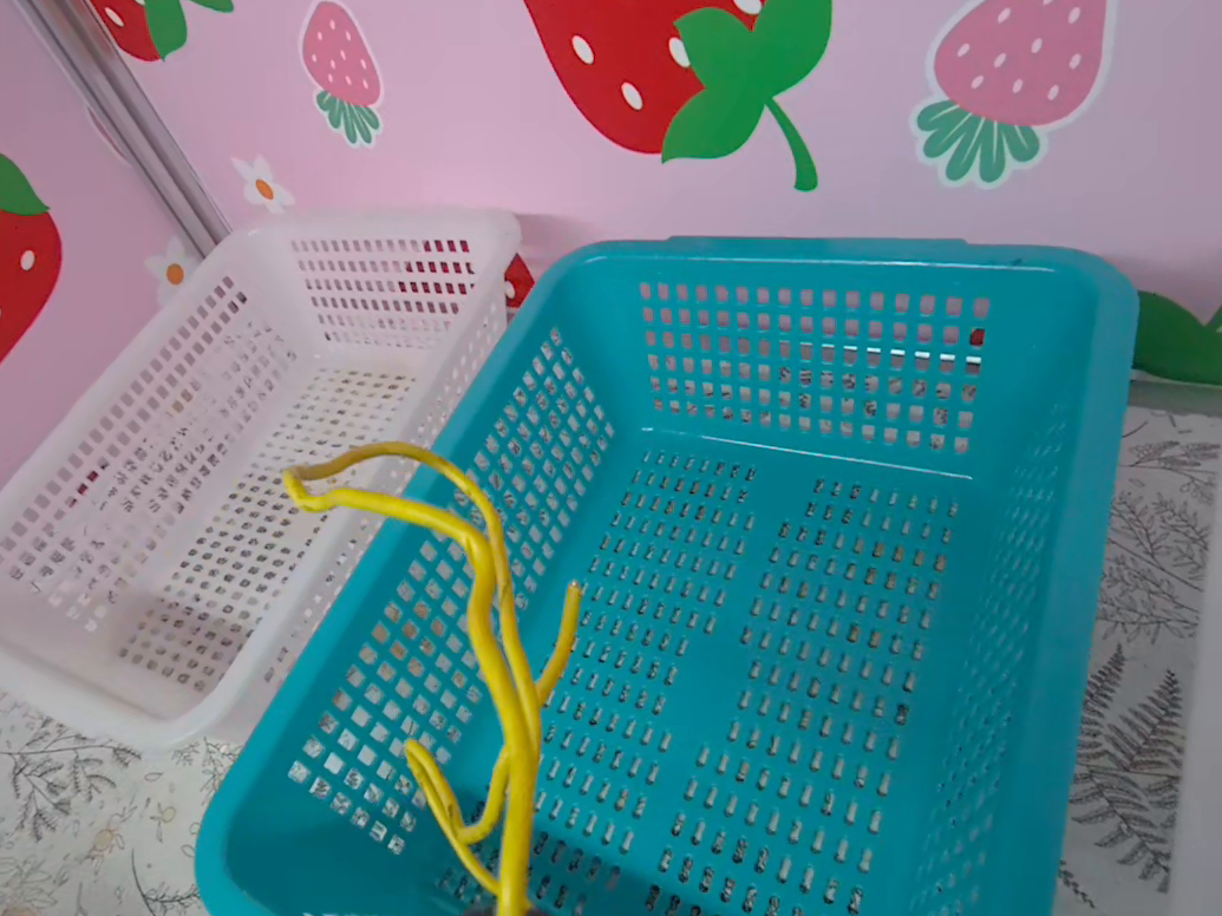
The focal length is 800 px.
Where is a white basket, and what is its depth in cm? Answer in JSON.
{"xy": [138, 583], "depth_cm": 54.6}
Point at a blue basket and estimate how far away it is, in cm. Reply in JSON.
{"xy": [799, 442], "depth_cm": 42.8}
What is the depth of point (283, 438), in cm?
60.0
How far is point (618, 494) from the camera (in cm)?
45.7
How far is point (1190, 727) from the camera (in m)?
0.21
